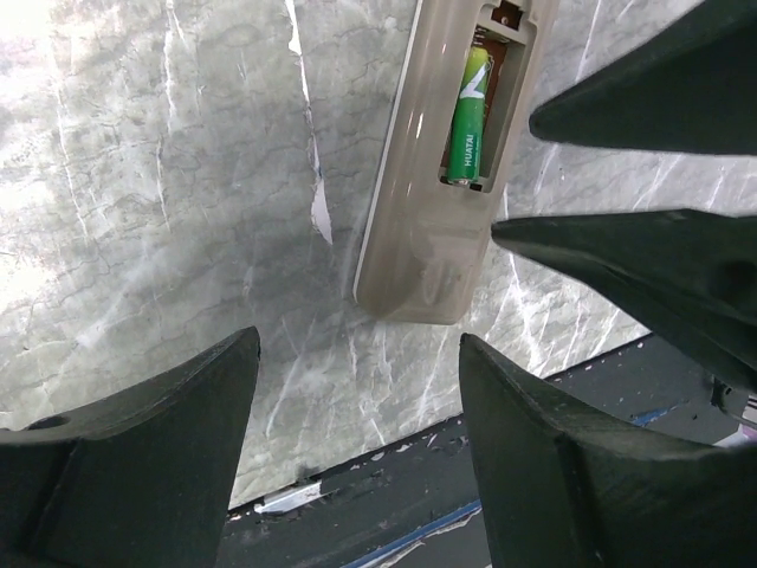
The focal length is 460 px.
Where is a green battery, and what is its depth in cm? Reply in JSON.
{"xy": [464, 166], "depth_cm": 15.1}
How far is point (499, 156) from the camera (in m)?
0.164
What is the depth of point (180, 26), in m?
0.131
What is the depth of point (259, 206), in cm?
15.7
